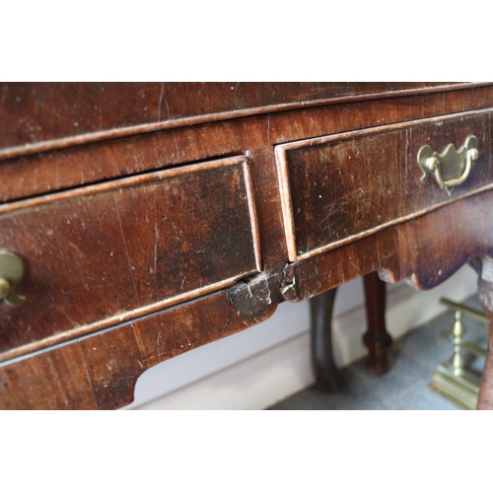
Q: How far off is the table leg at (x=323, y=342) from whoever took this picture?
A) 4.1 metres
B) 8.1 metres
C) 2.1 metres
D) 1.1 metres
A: C) 2.1 metres
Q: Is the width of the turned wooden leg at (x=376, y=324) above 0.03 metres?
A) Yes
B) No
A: A) Yes
